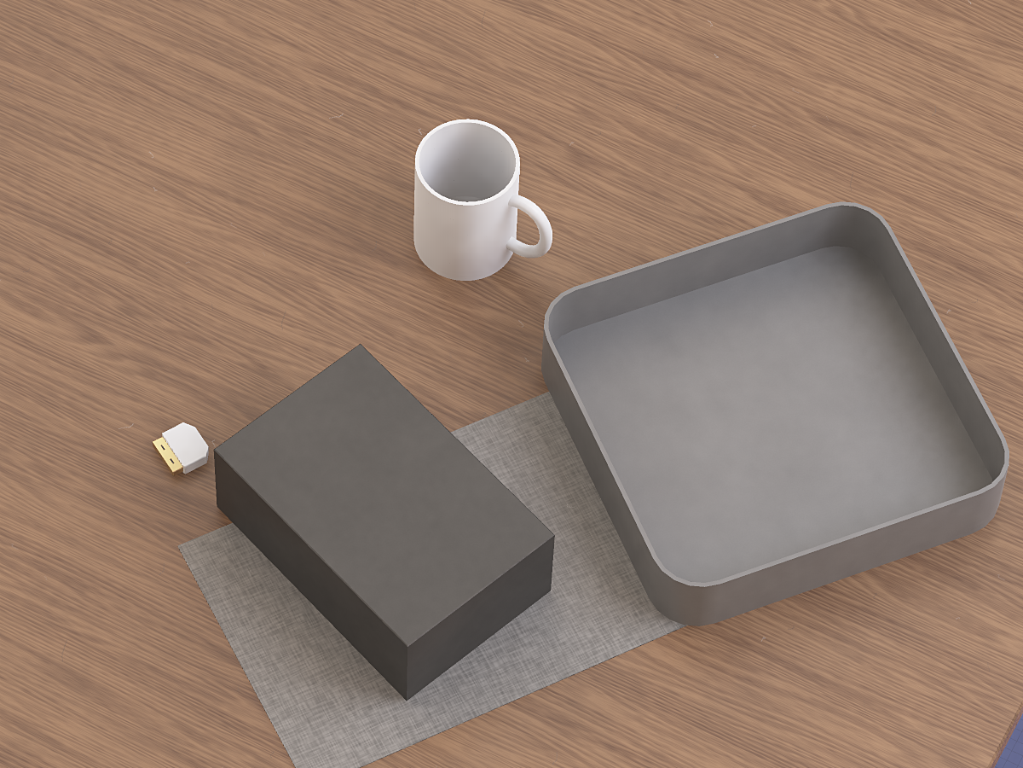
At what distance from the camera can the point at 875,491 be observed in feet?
10.93

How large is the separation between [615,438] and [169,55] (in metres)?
0.50

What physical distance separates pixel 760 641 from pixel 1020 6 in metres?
0.64

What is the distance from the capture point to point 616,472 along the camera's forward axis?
3335 millimetres

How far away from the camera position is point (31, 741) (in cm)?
320.4

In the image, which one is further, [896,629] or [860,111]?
[860,111]

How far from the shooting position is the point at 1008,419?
337.5 cm

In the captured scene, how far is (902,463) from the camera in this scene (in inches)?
131.73

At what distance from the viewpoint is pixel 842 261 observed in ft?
11.29

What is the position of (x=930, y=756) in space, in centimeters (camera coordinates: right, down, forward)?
(30.7, 27.3, 321.8)

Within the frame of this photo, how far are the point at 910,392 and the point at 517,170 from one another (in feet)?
1.14

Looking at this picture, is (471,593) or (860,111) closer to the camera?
(471,593)

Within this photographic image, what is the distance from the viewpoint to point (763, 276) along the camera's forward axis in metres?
3.43

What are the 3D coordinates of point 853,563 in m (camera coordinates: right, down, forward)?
(0.256, 0.134, 3.280)

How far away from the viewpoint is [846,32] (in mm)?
3567

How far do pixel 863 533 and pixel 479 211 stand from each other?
38.8 centimetres

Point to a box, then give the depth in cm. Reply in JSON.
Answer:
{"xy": [384, 520], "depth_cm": 321.2}

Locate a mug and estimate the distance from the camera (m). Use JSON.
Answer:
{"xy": [471, 201], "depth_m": 3.463}
